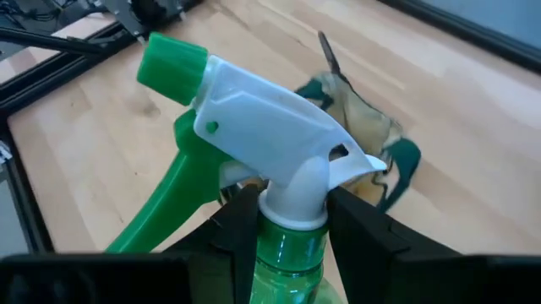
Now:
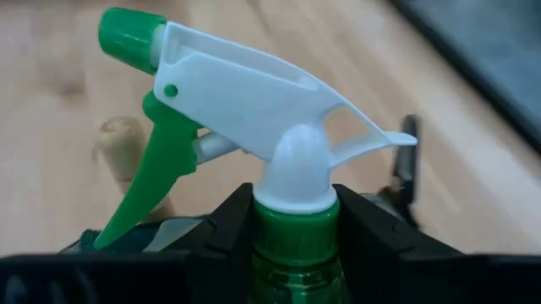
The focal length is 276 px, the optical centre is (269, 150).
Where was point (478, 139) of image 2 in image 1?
[409, 40]
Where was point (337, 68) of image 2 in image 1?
[300, 34]
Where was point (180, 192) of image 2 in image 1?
hidden
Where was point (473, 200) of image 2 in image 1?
[413, 78]
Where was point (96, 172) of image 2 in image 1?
hidden
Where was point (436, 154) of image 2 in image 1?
[381, 60]
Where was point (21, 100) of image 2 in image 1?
[125, 125]
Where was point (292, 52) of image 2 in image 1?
[268, 36]
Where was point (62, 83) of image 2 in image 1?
[141, 108]
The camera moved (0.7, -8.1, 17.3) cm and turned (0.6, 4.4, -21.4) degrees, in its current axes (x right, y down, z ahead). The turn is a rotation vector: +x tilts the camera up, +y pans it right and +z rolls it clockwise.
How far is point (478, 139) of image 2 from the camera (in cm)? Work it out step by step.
In image 1: (409, 40)
Lens distortion: small
Corrected for the turn = (409, 40) rotated by (-0.6, -4.4, 21.4) degrees = (412, 100)
Disparity in x = 412 − 478 = -66 px
Pixels from centre = 412 − 269 = 143 px
Depth = (focal length × move right − pixels from centre × move ahead) ÷ disparity = (276 × 0.7 − 143 × 17.3) ÷ (-66) = (193.2 − 2473.9) ÷ (-66) = -2280.7 ÷ (-66) = 34.6 cm
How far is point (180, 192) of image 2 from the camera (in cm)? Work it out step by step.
In image 1: hidden, so can't triangulate
Depth by eye ≈ 25.8 cm
